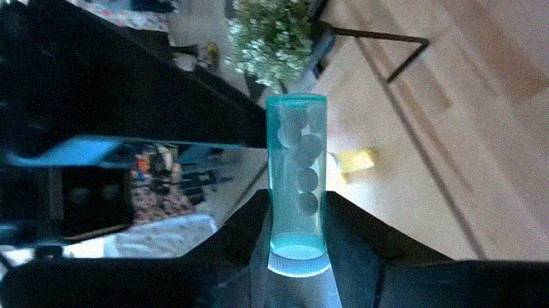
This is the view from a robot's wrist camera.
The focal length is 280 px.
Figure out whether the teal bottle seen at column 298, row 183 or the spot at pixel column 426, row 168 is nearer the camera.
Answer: teal bottle seen at column 298, row 183
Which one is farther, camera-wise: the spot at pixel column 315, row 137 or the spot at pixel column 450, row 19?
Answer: spot at pixel column 450, row 19
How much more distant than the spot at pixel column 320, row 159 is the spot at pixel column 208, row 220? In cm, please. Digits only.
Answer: 485.2
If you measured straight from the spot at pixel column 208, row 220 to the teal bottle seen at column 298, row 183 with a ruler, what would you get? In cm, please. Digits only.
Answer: 512.7
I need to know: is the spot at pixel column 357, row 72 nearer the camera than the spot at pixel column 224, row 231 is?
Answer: No.
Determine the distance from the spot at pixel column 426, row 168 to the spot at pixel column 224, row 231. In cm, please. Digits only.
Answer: 25.0
